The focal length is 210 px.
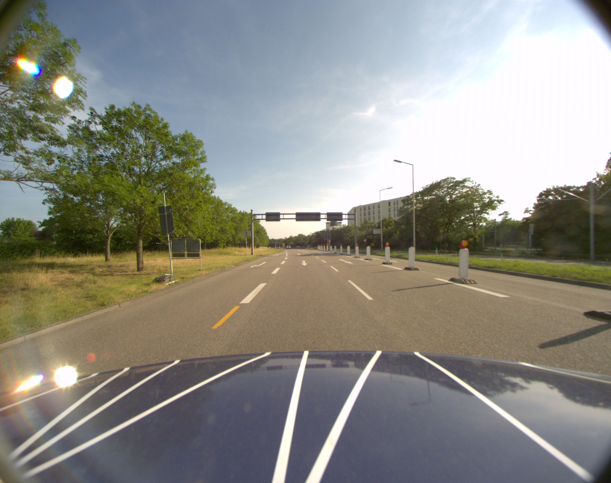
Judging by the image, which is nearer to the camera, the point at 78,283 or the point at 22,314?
the point at 22,314

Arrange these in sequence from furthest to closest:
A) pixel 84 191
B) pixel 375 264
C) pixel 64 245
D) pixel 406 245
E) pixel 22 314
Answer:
pixel 406 245
pixel 64 245
pixel 375 264
pixel 84 191
pixel 22 314

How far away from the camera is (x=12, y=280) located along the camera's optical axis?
33.1 ft

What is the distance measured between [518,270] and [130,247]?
147 ft

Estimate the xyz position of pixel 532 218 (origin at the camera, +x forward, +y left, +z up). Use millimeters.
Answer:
(40145, -42305, 4839)

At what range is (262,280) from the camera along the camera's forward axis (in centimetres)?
1035

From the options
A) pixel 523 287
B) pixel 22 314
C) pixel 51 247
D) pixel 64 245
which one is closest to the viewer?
pixel 22 314

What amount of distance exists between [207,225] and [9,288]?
736 inches

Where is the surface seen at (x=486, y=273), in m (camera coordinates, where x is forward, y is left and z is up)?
(10.13, -8.50, -1.40)

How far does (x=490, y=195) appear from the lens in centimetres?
3108

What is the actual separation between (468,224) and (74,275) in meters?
48.0

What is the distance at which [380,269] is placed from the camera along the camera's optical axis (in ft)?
41.4

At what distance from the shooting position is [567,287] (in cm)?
695

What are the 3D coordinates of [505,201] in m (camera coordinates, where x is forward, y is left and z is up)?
(30.00, -27.78, 5.91)

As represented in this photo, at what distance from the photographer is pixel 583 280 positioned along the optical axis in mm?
7195

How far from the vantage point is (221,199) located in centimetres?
3897

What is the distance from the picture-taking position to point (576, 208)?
29.3 m

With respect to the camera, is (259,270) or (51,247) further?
(51,247)

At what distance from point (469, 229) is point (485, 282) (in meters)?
30.1

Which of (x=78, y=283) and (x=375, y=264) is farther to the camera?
(x=375, y=264)

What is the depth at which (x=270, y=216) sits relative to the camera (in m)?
35.8

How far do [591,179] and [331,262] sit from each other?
128 ft

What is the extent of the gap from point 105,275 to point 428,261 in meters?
20.7
